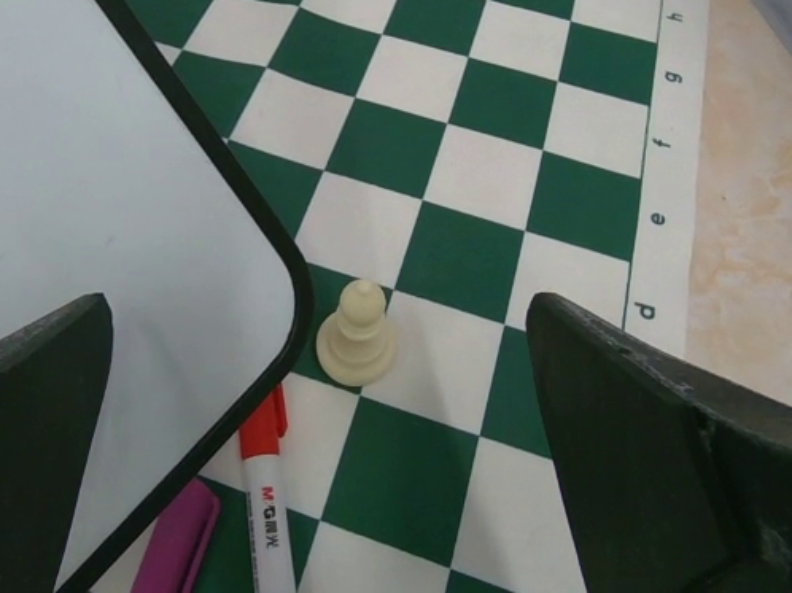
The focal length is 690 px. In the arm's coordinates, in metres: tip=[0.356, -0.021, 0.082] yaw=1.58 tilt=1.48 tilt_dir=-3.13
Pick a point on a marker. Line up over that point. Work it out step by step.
Marker: at (263, 430)
Where the gripper would land: (322, 412)
Error right in the image ≈ -0.016 m
Error up in the image ≈ -0.008 m
Image right, in the arm's axes = (cos(yaw), sin(yaw)) = (cos(1.58), sin(1.58)) = (-0.009, 1.000)
Image up, in the arm's axes = (-sin(yaw), cos(yaw)) = (-1.000, -0.009)
Move = error right · image right + error up · image up = -0.016 · (-0.009, 1.000) + (-0.008) · (-1.000, -0.009) = (0.008, -0.016) m
New position = tip + move = (0.356, -0.021) + (0.008, -0.016) = (0.364, -0.037) m
Distance to move = √(0.008² + (-0.016)²) = 0.018 m
Lined up before moving (within 0.02 m)? 0.018 < 0.02, so yes
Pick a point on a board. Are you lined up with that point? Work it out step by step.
Board: at (441, 64)
Where the gripper would land: (322, 412)
Error right in the image ≈ 0.045 m
Error up in the image ≈ 0.142 m
Image right, in the arm's axes = (cos(yaw), sin(yaw)) = (cos(1.58), sin(1.58)) = (-0.009, 1.000)
Image up, in the arm's axes = (-sin(yaw), cos(yaw)) = (-1.000, -0.009)
Move = error right · image right + error up · image up = 0.045 · (-0.009, 1.000) + 0.142 · (-1.000, -0.009) = (-0.142, 0.044) m
New position = tip + move = (0.356, -0.021) + (-0.142, 0.044) = (0.214, 0.023) m
Distance to move = √((-0.142)² + 0.044²) = 0.149 m
Lined up (within 0.02 m)? 0.149 ≥ 0.02, so no
